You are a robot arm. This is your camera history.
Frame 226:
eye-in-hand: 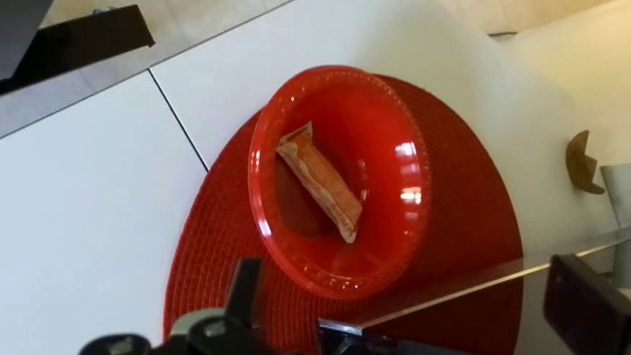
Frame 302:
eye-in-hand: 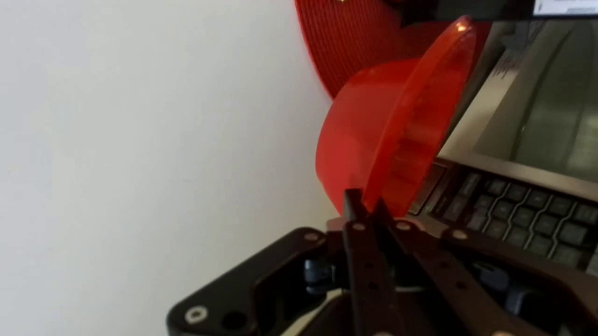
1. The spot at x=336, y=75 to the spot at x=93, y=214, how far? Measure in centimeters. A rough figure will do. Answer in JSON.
{"answer_cm": 20}
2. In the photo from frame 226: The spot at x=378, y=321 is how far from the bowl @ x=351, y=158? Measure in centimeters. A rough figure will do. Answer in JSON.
{"answer_cm": 12}
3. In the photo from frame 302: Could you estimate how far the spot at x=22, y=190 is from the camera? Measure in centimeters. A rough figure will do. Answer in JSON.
{"answer_cm": 17}
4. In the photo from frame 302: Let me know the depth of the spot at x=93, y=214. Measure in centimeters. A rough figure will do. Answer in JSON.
{"answer_cm": 19}
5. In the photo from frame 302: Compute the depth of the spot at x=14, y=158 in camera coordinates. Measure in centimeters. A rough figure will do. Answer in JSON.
{"answer_cm": 16}
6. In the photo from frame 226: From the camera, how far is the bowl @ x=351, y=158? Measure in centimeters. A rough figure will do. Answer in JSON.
{"answer_cm": 38}
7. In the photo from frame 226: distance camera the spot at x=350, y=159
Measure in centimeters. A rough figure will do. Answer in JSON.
{"answer_cm": 39}
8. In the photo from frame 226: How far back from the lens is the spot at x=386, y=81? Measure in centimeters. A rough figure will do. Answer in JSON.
{"answer_cm": 42}
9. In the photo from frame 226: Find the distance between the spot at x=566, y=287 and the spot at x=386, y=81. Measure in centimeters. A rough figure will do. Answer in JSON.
{"answer_cm": 29}
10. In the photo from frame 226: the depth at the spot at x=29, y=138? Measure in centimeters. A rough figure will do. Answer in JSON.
{"answer_cm": 27}
